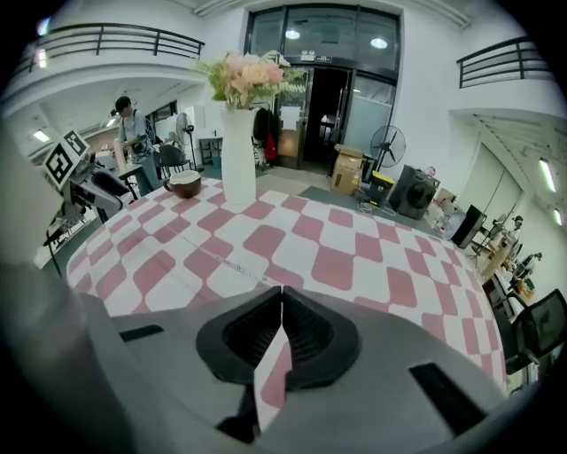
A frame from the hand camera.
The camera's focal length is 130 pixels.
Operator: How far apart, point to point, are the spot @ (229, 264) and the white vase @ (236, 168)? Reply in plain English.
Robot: ~224 millimetres
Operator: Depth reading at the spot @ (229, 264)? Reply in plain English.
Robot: The spot @ (229, 264) sits about 202 millimetres away.
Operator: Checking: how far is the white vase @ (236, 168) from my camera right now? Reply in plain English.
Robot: Roughly 300 millimetres.
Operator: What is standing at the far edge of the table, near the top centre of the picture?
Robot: A white vase of flowers
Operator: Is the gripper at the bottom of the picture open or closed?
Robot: The gripper is closed, or very nearly so.
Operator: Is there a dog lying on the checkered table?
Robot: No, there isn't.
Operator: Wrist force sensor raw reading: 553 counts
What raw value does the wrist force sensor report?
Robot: 553 counts
